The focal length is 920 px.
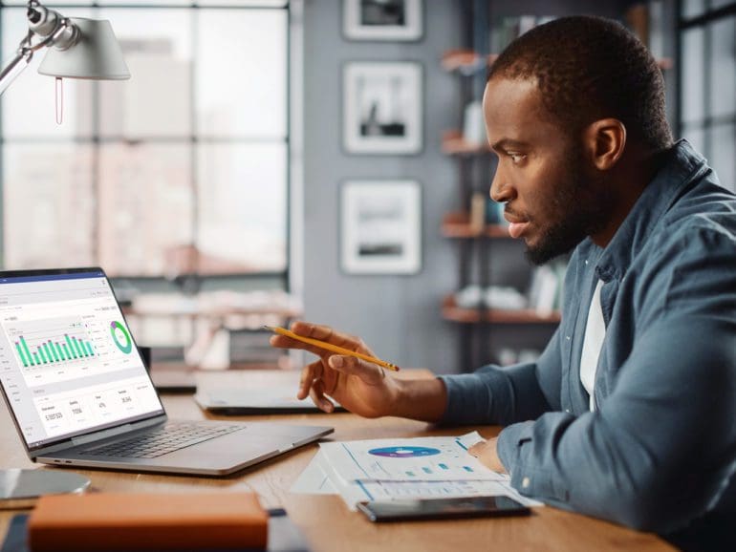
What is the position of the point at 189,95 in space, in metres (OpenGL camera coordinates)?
(-1.11, 1.12, -5.75)

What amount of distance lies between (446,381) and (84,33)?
2.95 feet

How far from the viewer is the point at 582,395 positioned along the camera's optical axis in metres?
1.49

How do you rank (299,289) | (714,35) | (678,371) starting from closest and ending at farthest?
(678,371) < (714,35) < (299,289)

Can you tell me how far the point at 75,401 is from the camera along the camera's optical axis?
1.31 meters

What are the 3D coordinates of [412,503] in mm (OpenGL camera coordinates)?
(49, -250, -1013)

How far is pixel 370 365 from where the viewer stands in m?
1.48

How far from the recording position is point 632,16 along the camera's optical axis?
16.8 feet

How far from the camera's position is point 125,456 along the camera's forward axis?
4.02 feet

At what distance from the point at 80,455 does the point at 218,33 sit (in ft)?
15.8

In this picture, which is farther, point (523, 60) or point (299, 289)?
point (299, 289)

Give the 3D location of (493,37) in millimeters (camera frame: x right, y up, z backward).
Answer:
(689, 1308, -5062)

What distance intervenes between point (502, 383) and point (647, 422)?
24.7 inches

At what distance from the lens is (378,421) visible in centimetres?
157

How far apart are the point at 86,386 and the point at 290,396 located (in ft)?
1.66

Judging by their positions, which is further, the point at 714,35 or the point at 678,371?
the point at 714,35

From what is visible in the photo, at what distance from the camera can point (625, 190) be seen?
1333 millimetres

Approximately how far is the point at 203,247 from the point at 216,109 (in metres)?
0.86

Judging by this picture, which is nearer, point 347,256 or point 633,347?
point 633,347

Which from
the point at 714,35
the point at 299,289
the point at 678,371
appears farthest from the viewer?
the point at 299,289

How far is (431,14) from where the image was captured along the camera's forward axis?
5203 mm

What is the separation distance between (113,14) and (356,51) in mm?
1567

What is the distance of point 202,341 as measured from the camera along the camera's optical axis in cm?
558
